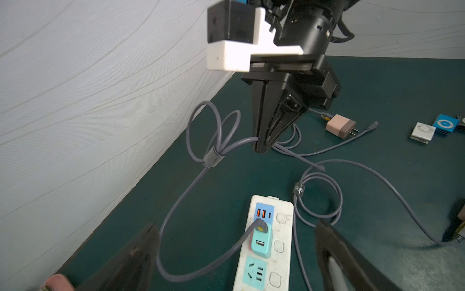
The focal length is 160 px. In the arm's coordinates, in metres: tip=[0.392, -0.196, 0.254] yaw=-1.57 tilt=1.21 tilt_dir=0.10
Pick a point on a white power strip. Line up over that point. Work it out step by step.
White power strip: at (260, 274)
Where the gripper would land: (266, 271)
Gap right in the image ≈ -0.010 m
Gap up in the image ≈ -0.003 m
Image right, in the arm's axes = (cos(yaw), sin(yaw)) = (cos(-1.57), sin(-1.57)) = (0.001, -1.000)
Image up, in the arm's axes = (-sin(yaw), cos(yaw)) = (1.000, 0.001)
Move = gap right × image right + gap up × image up = -0.010 × (0.001, -1.000) + (-0.003) × (1.000, 0.001) = (-0.003, 0.010) m
Target = tip + move = (0.392, -0.196) + (-0.003, 0.010) = (0.389, -0.186) m
Distance to move = √((-0.003)² + 0.010²) = 0.010 m
Lined up before moving (within 0.02 m)? 0.010 < 0.02, so yes
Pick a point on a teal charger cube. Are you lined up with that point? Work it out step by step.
Teal charger cube: at (262, 238)
Where the gripper would land: (266, 271)
Gap right in the image ≈ 0.002 m
Gap up in the image ≈ 0.035 m
Image right, in the arm's axes = (cos(yaw), sin(yaw)) = (cos(-1.57), sin(-1.57)) = (0.001, -1.000)
Image up, in the arm's axes = (-sin(yaw), cos(yaw)) = (1.000, 0.001)
Move = gap right × image right + gap up × image up = 0.002 × (0.001, -1.000) + 0.035 × (1.000, 0.001) = (0.035, -0.002) m
Target = tip + move = (0.392, -0.196) + (0.035, -0.002) = (0.427, -0.198) m
Distance to move = √(0.035² + (-0.002)²) = 0.035 m
Lined up (within 0.02 m)? 0.035 ≥ 0.02, so no
